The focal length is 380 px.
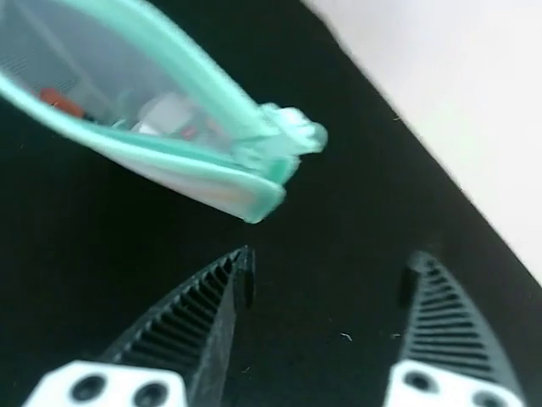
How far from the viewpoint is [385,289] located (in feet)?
1.195

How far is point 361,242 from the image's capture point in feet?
1.223

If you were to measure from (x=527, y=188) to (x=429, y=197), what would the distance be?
104 mm

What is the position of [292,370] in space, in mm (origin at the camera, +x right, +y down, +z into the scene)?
(9, 134, 310)

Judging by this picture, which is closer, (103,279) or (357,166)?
(103,279)

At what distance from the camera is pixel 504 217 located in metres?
0.444

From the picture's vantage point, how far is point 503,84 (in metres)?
0.373

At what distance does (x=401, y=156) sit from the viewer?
433 mm

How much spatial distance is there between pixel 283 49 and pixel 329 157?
13.6 cm

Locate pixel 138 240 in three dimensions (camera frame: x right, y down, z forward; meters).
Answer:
(-0.115, 0.030, 0.310)

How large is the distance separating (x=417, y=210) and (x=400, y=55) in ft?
0.568

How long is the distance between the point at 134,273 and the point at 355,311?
192 mm

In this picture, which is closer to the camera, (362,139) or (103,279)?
(103,279)

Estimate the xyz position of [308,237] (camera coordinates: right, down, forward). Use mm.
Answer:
(26, 32, 356)

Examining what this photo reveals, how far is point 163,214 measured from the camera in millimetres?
323

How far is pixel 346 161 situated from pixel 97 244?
0.248 meters

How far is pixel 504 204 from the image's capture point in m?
0.439

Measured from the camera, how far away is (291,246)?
347 millimetres

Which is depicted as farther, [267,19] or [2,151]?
[267,19]

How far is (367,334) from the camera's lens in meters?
0.342
